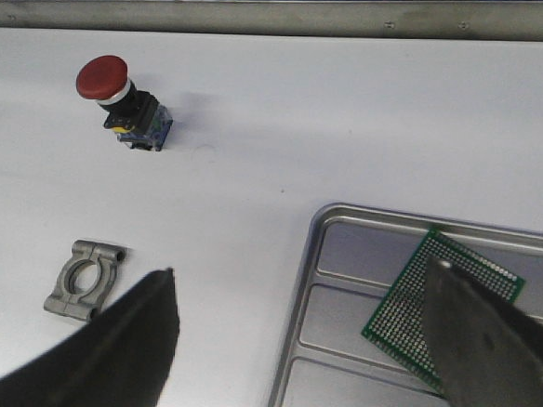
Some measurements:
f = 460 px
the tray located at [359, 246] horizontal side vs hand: right
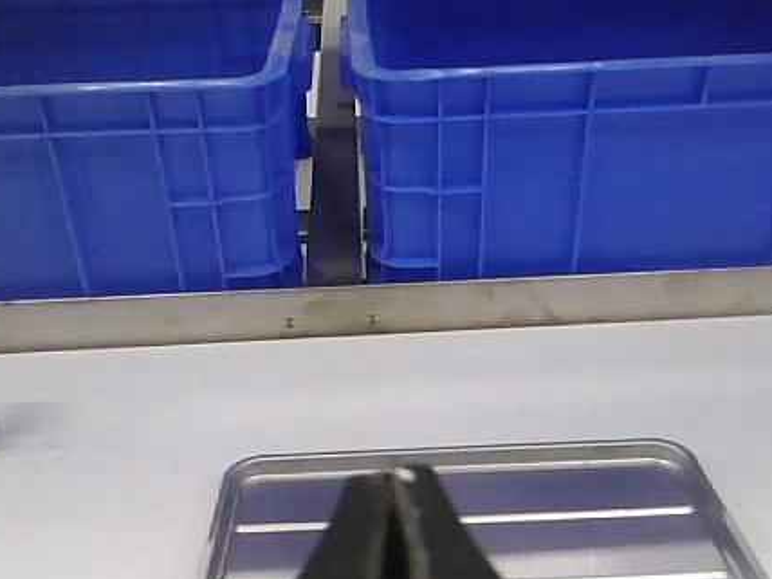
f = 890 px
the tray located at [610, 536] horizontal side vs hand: right
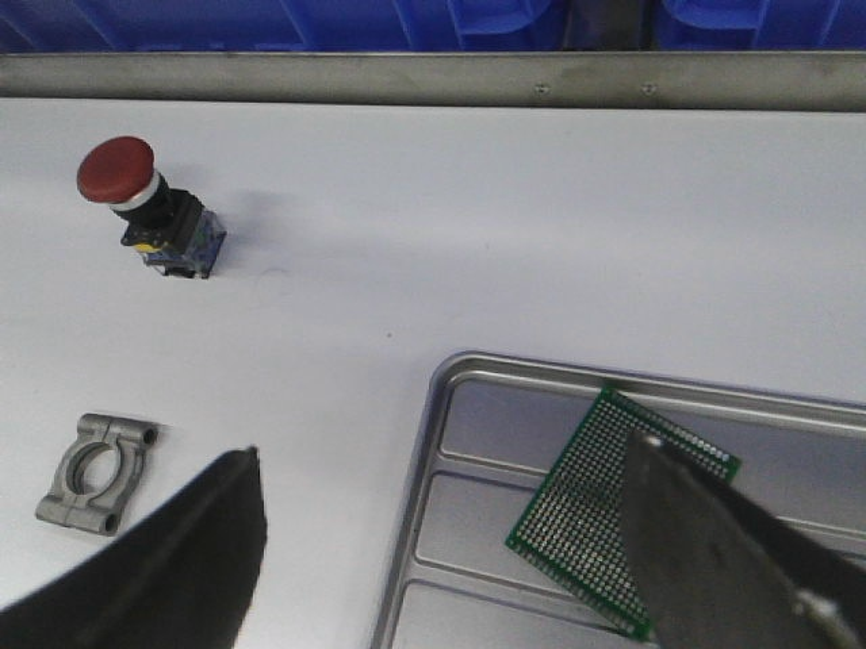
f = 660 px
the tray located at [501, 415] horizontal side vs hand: right
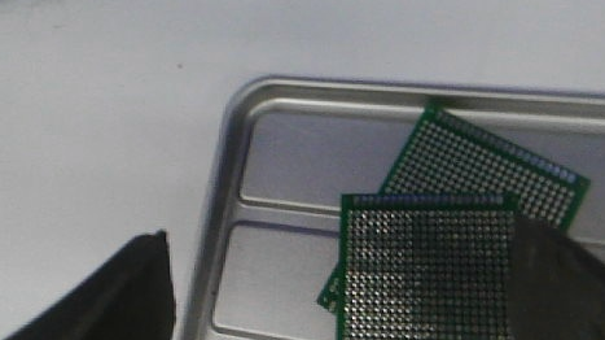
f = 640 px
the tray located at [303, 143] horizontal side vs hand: left
